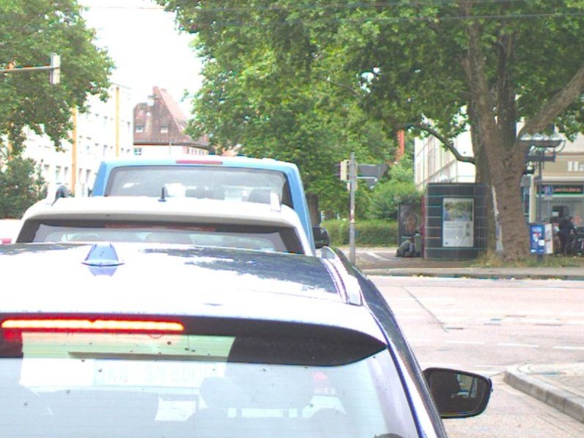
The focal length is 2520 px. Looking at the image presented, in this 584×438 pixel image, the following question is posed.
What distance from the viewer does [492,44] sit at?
250ft

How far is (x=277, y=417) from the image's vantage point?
16.8ft

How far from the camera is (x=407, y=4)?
3068 inches

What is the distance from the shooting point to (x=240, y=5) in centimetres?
7209

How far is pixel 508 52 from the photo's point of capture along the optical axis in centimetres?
7658

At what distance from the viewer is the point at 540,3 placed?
228 feet

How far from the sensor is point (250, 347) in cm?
461
